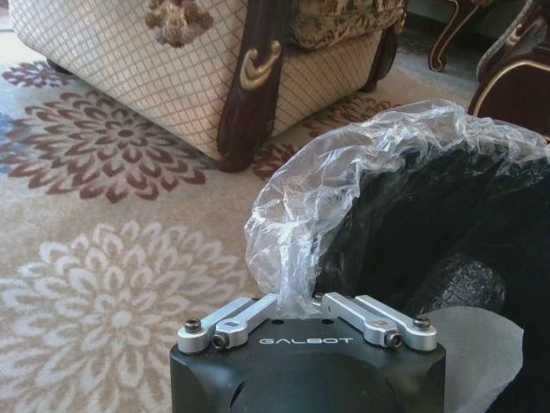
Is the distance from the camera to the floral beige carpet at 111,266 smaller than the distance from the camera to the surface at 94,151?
yes
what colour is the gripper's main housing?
Black
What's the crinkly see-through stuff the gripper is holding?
Clear plastic, like a bag or liner
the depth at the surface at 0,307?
about 542mm
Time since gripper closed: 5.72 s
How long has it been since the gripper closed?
It has been 5.72 s since the gripper closed.
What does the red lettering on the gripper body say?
The lettering is white; it says GALBOT.
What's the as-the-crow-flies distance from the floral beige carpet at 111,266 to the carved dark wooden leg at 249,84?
about 454mm
